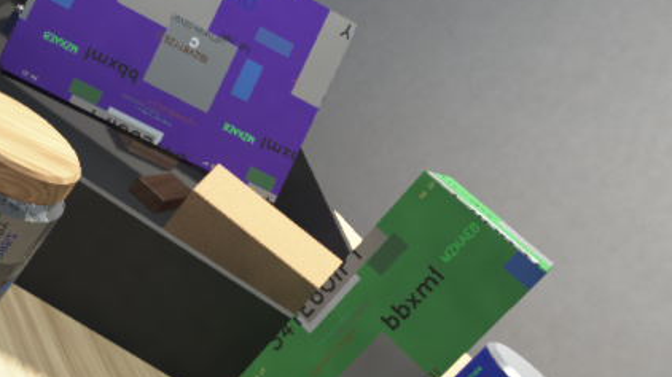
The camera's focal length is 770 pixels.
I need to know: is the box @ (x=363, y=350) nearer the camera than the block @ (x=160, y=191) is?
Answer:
yep
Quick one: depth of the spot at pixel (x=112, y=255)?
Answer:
41.5 cm
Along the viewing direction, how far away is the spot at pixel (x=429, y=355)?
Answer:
36.6 cm
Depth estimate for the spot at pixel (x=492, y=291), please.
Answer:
35.9 cm
